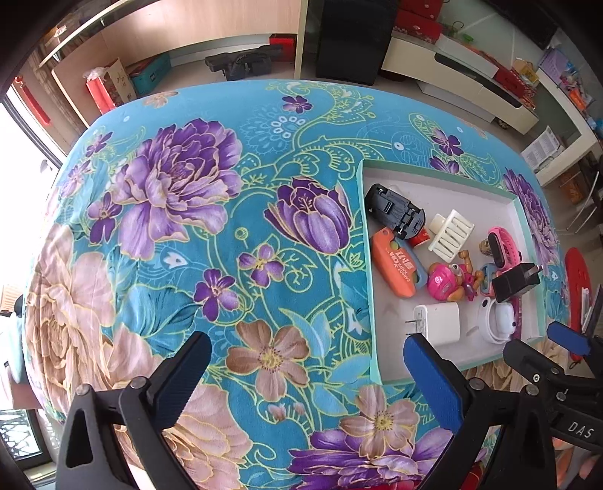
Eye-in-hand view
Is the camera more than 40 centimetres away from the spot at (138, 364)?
nope
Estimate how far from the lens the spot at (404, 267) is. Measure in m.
About 0.206 metres from the camera.
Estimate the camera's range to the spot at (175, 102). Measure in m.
0.276 metres, roughly.
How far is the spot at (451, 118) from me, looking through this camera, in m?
Roughly 0.311 metres.
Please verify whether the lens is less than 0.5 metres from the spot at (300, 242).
yep
